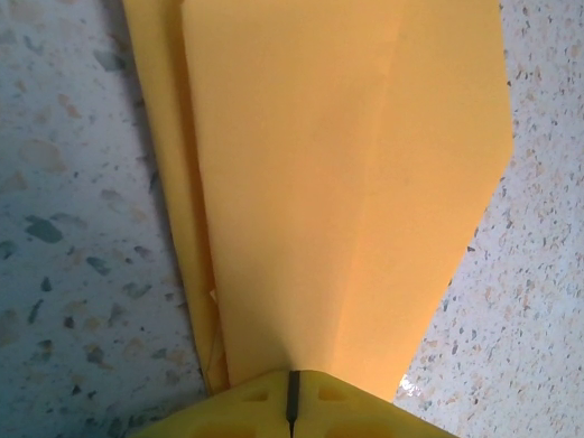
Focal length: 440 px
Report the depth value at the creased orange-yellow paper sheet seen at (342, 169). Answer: 84 millimeters.
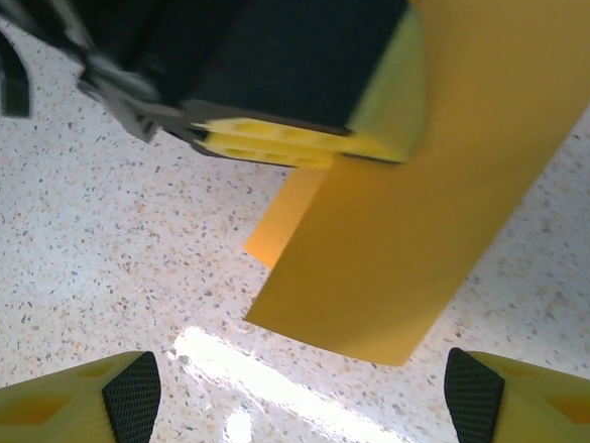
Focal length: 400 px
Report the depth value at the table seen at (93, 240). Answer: 236 millimeters.
